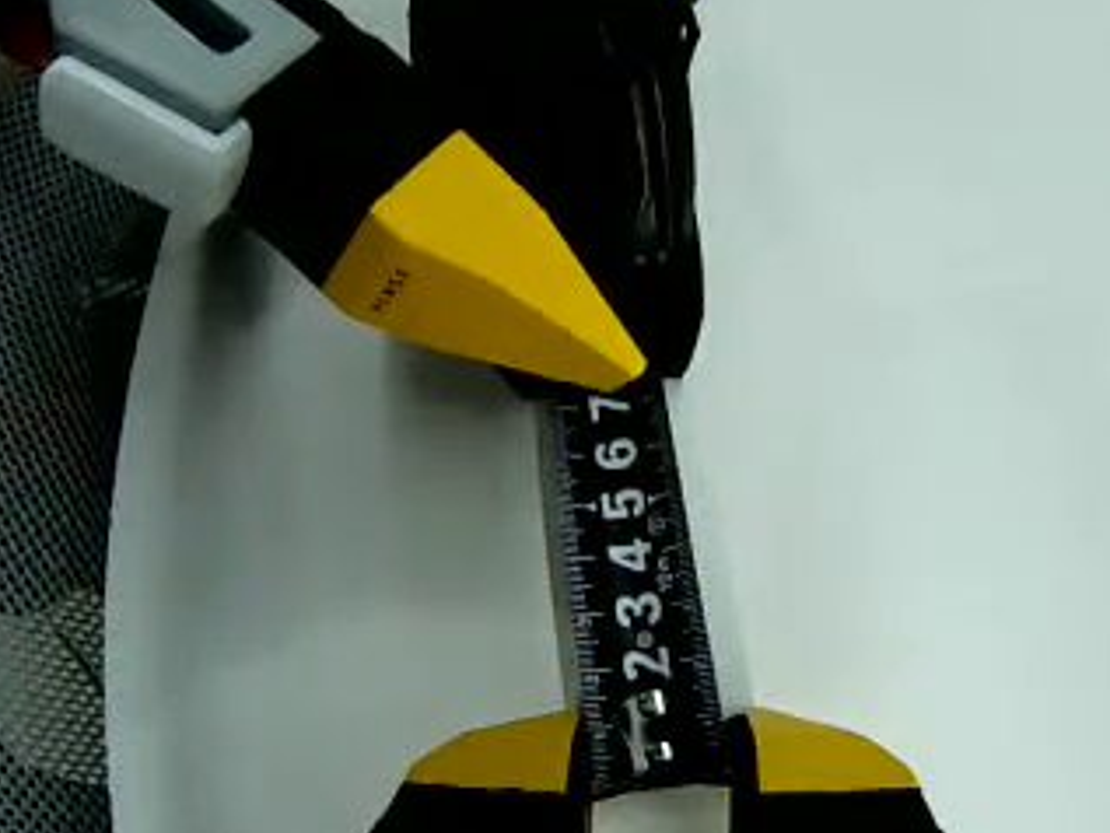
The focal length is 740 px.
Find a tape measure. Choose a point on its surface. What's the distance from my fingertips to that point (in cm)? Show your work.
Where the fingertips would meet: at (686, 682), depth ≈ 12.5 cm
Tape measure: at (635, 614), depth ≈ 11.7 cm
Forward = object depth - fingertip depth = 11.7 - 12.5 = -0.8 cm
Right of the fingertips ≈ -0.9 cm
Down from the fingertips ≈ -1.7 cm
Total distance = √(forward² + right² + down²) = √((-0.8)² + (-0.9)² + (-1.7)²) = 2.1 cm
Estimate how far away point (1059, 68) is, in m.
0.208
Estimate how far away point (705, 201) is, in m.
0.184
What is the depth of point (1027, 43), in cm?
21.3
